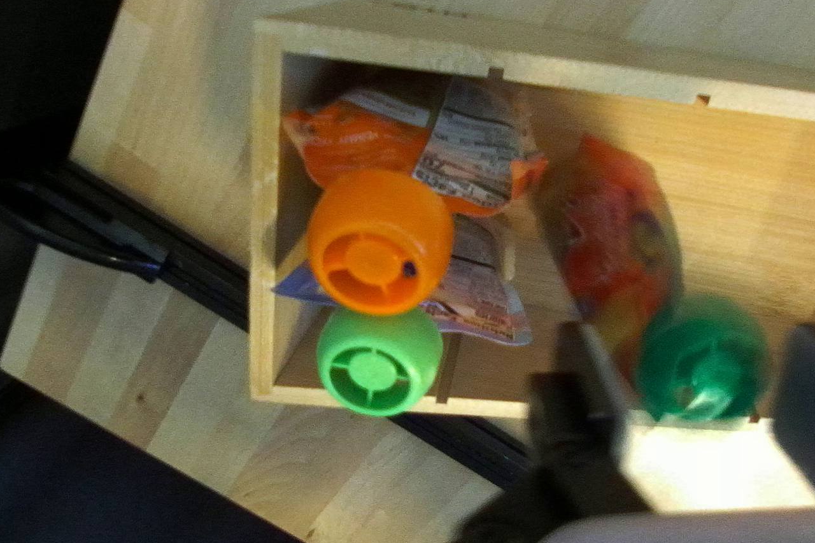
Measure the width of the orange cap near (381, 232) from the image. (Unit: mm)
32 mm
Camera-to-orange cap near (381, 232) range? (Unit: mm)
140 mm
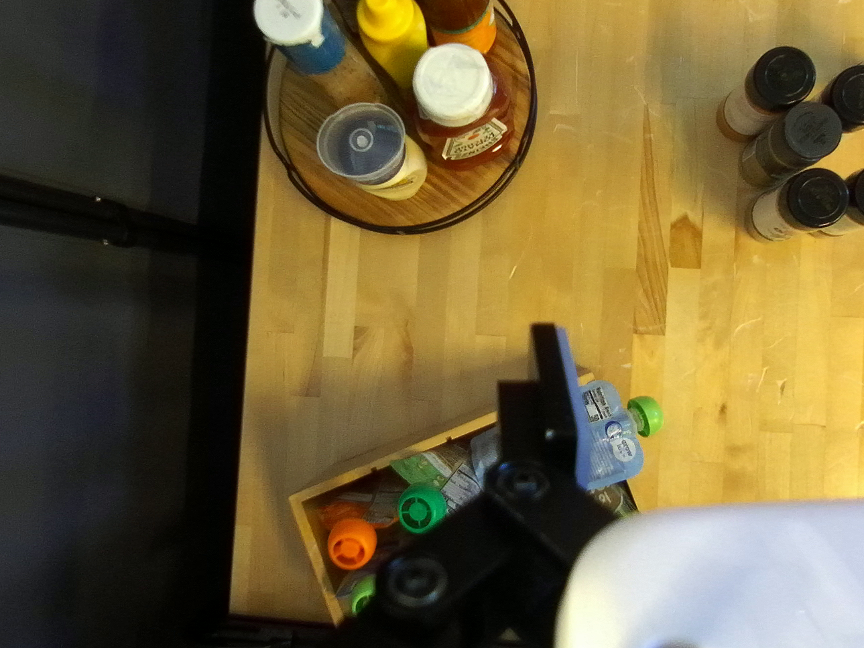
Measure the width of the white lid near (454, 76) from the image. (Unit: mm)
52 mm
Camera-to-round rack near (458, 191) range? (Unit: mm)
624 mm
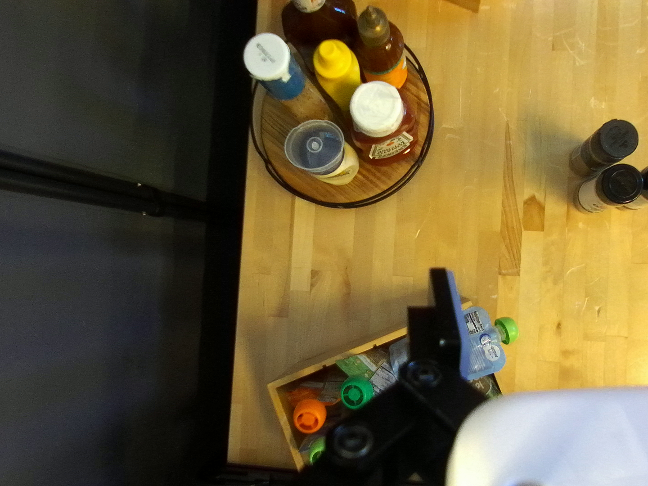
Measure the width of the spice jar near (612, 188) from the image. (Unit: mm)
41 mm
Camera-to-round rack near (378, 181) range? (Unit: mm)
624 mm
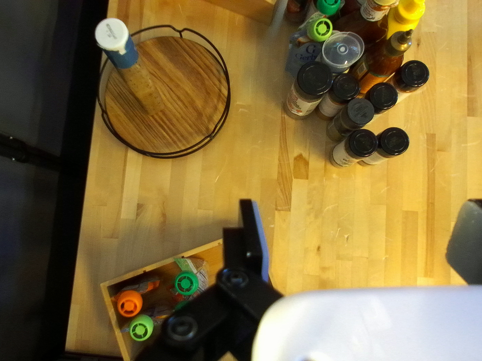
Measure the width of the black-lidded jar near (355, 115) from the image. (Unit: mm)
40 mm
Camera-to-round tray near (172, 133) range? (Unit: mm)
640 mm
